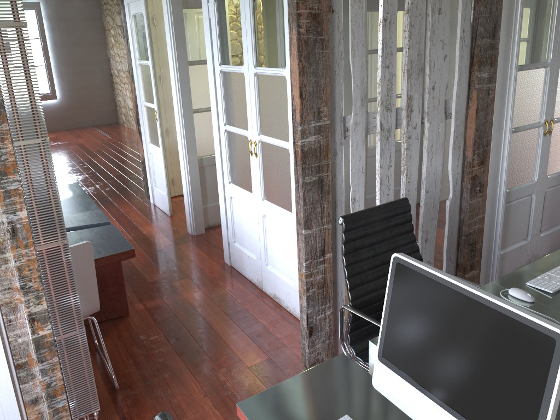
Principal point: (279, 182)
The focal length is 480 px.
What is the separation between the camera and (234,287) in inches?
144

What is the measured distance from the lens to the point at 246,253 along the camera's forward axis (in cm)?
369

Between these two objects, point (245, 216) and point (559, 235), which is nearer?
point (245, 216)

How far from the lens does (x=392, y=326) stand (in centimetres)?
135

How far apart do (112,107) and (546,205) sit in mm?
9768

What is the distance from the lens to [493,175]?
316 centimetres

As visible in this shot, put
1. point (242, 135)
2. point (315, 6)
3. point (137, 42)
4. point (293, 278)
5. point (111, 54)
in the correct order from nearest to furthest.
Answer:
point (315, 6) < point (293, 278) < point (242, 135) < point (137, 42) < point (111, 54)

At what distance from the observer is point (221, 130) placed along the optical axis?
364 centimetres

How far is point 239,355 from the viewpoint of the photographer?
287 centimetres

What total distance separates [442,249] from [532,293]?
214 cm

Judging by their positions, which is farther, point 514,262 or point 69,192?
point 69,192

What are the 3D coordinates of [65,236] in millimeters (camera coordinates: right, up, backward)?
(-827, -206, -1866)

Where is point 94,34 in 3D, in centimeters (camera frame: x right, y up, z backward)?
(-410, 327, -1068)

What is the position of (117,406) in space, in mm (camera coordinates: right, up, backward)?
(-847, -1162, -2521)

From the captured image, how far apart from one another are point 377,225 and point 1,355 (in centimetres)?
164

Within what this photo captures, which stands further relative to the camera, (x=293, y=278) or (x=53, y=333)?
(x=293, y=278)

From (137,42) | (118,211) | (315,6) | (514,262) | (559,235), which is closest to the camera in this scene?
(315,6)

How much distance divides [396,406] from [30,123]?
1510 millimetres

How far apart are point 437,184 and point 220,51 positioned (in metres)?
1.73

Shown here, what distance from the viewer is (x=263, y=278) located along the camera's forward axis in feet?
11.6

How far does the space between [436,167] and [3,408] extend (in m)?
2.46

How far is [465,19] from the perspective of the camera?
2.75 metres

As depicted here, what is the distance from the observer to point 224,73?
345 cm
